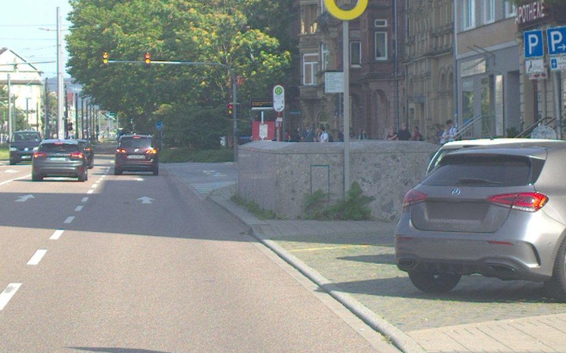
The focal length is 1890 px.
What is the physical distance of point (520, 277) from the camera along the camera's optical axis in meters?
16.4

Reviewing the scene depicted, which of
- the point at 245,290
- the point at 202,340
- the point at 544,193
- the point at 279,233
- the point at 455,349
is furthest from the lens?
the point at 279,233

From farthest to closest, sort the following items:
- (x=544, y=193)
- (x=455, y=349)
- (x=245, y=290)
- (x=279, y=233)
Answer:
(x=279, y=233) → (x=245, y=290) → (x=544, y=193) → (x=455, y=349)

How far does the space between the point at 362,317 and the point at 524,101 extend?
53.7m

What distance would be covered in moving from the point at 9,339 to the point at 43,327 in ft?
3.44

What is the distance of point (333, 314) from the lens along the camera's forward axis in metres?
16.1

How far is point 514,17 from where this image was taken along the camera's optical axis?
2762 inches

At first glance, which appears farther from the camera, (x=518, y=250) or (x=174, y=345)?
(x=518, y=250)

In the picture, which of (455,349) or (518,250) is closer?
(455,349)

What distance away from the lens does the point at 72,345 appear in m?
13.3

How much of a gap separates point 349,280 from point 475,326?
15.7ft

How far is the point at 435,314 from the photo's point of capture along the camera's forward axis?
15.8 metres

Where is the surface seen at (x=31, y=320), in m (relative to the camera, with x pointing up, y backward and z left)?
(-1.14, -15.03, 1.99)

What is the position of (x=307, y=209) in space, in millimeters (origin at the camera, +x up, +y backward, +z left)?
(-575, -32699, -428)

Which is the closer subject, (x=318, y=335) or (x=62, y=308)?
(x=318, y=335)

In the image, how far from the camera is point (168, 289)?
1841 cm

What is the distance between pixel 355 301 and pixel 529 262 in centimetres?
180

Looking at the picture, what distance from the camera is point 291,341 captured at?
45.4 feet

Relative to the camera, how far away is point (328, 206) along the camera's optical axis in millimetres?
32640

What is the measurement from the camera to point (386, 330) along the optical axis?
580 inches

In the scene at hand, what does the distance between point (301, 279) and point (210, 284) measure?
51.1 inches

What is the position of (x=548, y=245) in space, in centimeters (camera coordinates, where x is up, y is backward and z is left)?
(-59, -1627, -228)

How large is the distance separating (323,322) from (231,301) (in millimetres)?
2116
